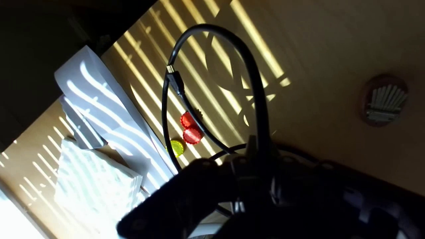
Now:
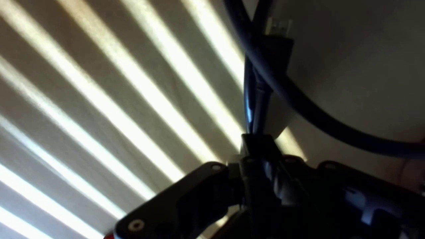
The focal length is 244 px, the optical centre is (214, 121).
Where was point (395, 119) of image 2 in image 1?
[348, 60]
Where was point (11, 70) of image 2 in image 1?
[165, 27]
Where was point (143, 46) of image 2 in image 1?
[211, 17]
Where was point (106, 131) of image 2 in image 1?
[193, 55]
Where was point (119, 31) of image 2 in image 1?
[203, 11]
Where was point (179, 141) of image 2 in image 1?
[223, 63]
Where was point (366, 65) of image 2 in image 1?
[321, 26]
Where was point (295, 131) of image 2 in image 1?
[282, 63]
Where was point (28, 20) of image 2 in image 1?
[173, 8]
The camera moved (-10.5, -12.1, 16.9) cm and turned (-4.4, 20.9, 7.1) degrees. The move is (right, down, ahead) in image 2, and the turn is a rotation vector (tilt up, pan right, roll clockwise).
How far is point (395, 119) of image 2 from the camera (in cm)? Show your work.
Same point in image 1: (348, 60)
Lens distortion: small
Corrected for the turn = (348, 60) rotated by (4.4, -20.9, -7.1) degrees = (241, 38)
Disparity in x = 241 − 395 = -154 px
Pixels from centre = 241 − 214 = 27 px
Depth = (focal length × move right − pixels from centre × move ahead) ÷ disparity = (244 × (-10.5) − 27 × 16.9) ÷ (-154) = (-2562 − 456.3) ÷ (-154) = -3018.3 ÷ (-154) = 19.6 cm
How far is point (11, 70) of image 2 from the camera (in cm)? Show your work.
Same point in image 1: (165, 27)
Lens distortion: small
Corrected for the turn = (165, 27) rotated by (4.4, -20.9, -7.1) degrees = (40, 1)
Disparity in y = 1 − 70 = -69 px
Pixels from centre = 1 − 121 = -120 px
Depth = (focal length × move down − pixels from centre × move ahead) ÷ disparity = (244 × (-12.1) − (-120) × 16.9) ÷ (-69) = (-2952.4 − (-2028)) ÷ (-69) = -924.4 ÷ (-69) = 13.4 cm
